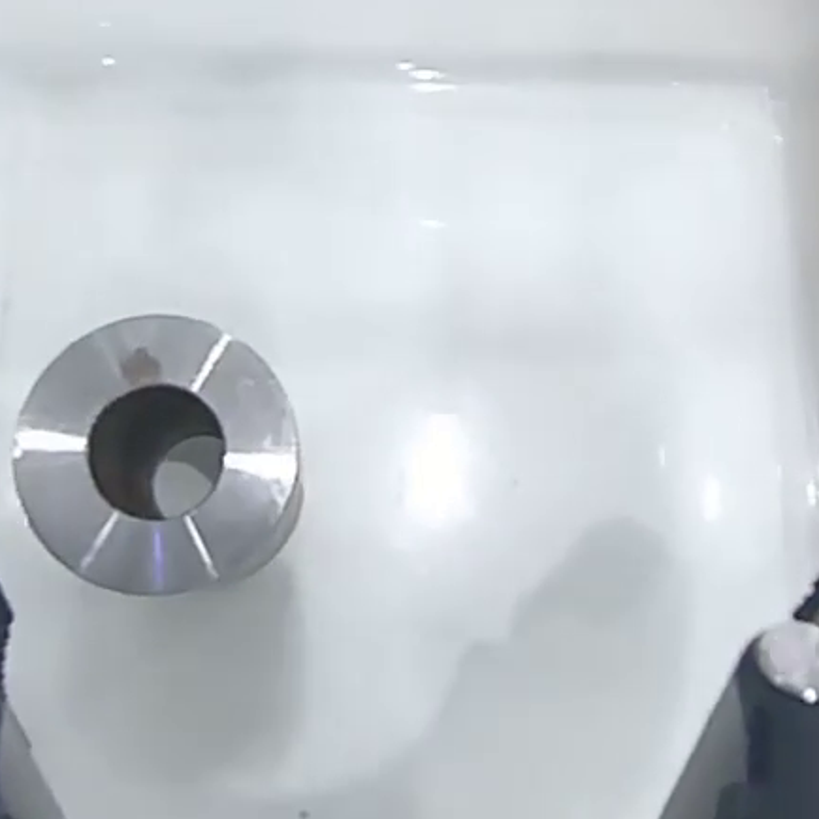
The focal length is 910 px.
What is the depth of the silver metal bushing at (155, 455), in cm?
11.9
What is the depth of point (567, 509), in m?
0.174
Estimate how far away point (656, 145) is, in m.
0.186
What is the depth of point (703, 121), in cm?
18.7
